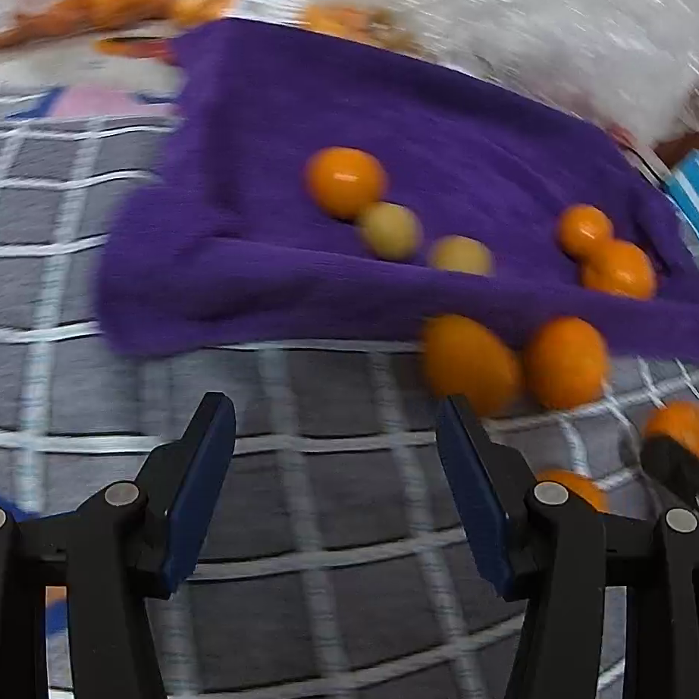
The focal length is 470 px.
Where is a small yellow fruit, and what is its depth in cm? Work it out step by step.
Position in the image: (391, 232)
Opposite edges: (361, 231), (421, 231)
Apparent size = 421 - 361 = 60 px
Physical size ~ 2.6 cm
Distance from the camera = focal length * physical size / apparent size = 470 * 2.6 / 60 = 20.4 cm
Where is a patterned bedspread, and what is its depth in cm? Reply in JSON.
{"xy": [336, 612], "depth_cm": 10.9}
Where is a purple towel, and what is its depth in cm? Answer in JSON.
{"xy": [223, 252], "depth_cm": 13.6}
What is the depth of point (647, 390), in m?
0.214
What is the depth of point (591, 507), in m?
0.068
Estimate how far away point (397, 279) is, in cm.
15.7
